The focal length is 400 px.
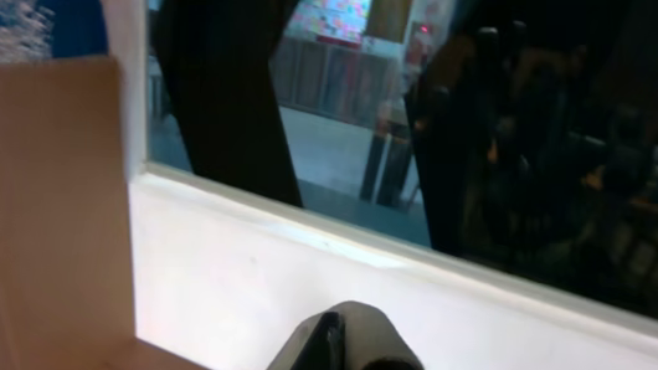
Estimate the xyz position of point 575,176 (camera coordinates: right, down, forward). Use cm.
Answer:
(31.9, -1.1, 50.3)

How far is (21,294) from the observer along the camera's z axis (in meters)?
0.580

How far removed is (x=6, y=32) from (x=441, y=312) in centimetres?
65.3

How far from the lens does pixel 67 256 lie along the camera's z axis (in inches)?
25.01

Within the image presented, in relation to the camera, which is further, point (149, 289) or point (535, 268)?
point (149, 289)

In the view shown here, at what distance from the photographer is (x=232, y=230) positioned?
675 mm

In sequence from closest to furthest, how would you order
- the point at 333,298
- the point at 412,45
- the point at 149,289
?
1. the point at 412,45
2. the point at 333,298
3. the point at 149,289

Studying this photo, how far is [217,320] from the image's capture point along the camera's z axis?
0.755 meters

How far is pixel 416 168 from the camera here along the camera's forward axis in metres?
0.574

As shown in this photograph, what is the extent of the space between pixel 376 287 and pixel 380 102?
0.277m

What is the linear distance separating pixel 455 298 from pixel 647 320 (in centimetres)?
26.2

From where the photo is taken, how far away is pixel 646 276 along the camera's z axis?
0.513 metres

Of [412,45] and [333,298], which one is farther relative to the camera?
[333,298]

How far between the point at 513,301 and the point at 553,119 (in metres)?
0.253

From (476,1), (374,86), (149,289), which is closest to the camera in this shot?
(476,1)

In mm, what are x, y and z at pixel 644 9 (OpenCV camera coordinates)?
(347, -193, 422)

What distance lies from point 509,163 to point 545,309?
0.692 ft

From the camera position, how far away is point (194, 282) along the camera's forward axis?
2.440 ft

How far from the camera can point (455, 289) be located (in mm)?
573

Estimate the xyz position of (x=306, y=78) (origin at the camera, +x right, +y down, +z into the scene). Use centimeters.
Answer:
(-3.3, -15.4, 58.8)

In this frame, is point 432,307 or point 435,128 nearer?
point 435,128

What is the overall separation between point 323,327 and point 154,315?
0.839 metres

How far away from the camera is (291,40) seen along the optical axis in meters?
0.577
